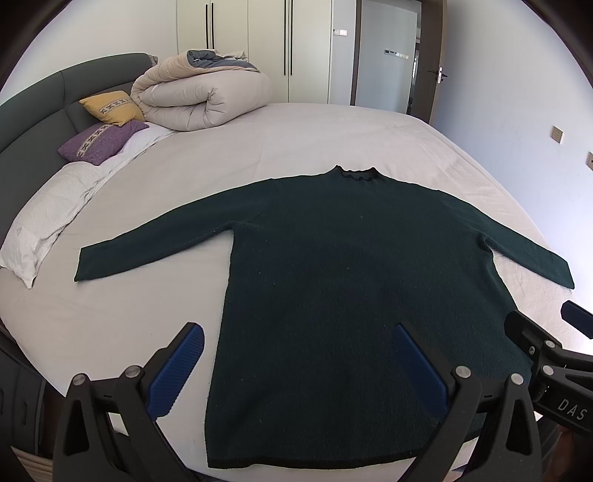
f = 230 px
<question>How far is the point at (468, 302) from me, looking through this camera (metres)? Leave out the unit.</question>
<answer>0.273</answer>
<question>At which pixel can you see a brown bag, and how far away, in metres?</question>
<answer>brown bag not visible</answer>
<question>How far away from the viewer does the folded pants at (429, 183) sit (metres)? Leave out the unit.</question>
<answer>can't see any folded pants</answer>
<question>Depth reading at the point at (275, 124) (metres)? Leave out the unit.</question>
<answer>0.891</answer>
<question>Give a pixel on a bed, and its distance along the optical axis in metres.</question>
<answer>(296, 136), 0.751 m</answer>
